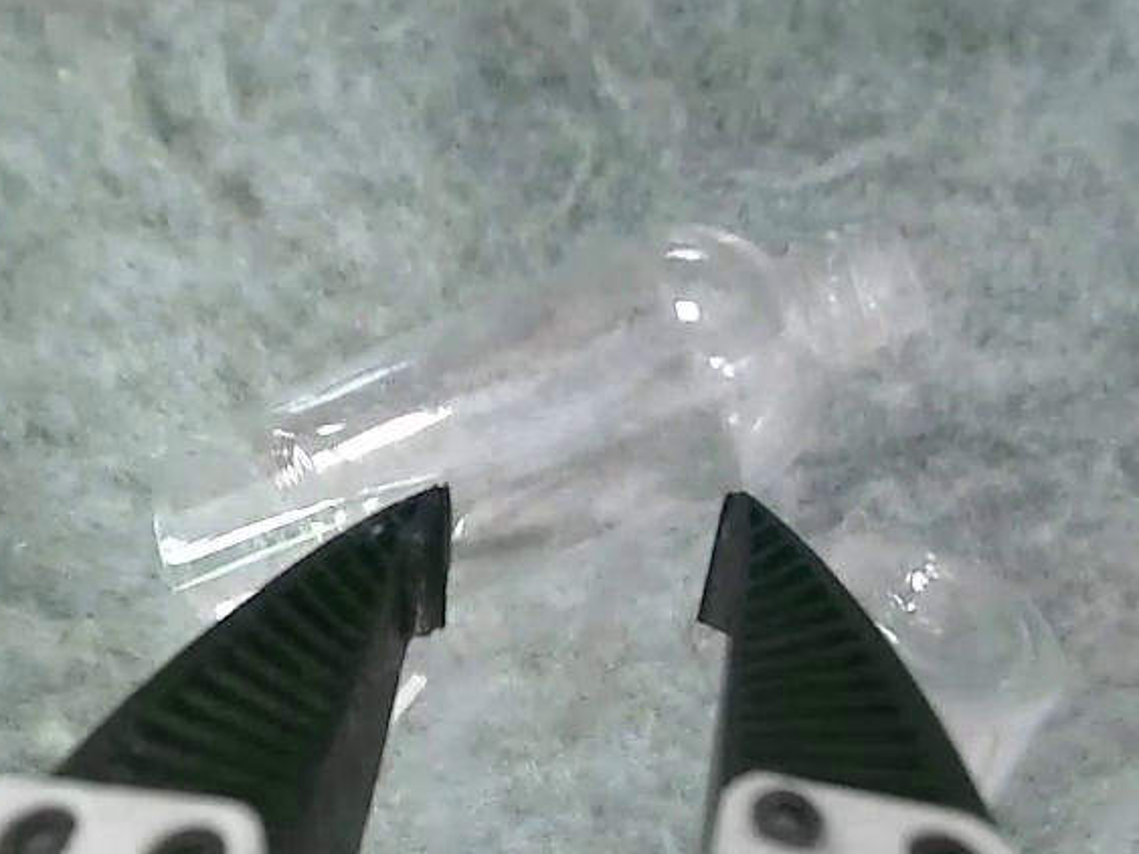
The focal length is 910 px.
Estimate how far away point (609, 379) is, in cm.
15.3
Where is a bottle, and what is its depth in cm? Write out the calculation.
Location: (656, 332)
Endpoints: (157, 495), (923, 299)
Span in the image = √((923 - 157)² + (495 - 299)²) = 791 px
True span ≈ 13.4 cm
Depth = focal length · true span / span in the image = 910 · 13.4 / 791 = 15.4 cm
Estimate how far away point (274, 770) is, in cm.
8.4
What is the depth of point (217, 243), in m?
0.14
